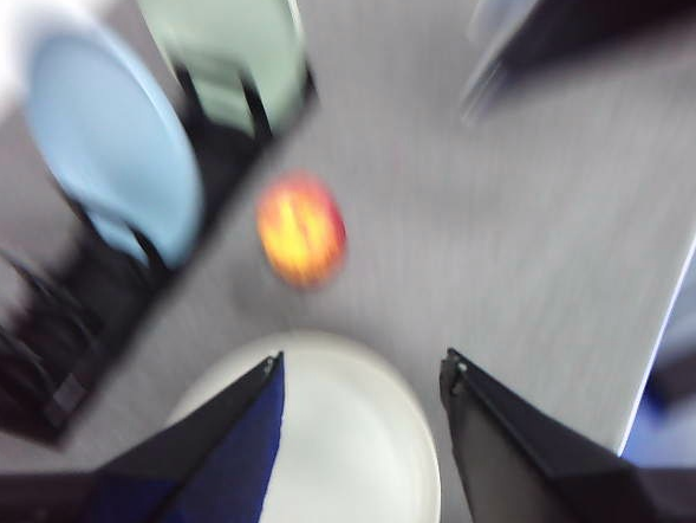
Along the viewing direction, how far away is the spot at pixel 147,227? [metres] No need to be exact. Roughly 0.47 metres from the viewpoint.
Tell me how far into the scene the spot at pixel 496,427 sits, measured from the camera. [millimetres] The camera is 93 millimetres from the spot at pixel 496,427.
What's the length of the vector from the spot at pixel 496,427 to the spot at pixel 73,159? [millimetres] ~510 millimetres
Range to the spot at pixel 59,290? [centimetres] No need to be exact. Approximately 49 centimetres.
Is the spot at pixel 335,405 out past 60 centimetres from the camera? Nope
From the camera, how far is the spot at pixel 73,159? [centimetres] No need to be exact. 50 centimetres, roughly.
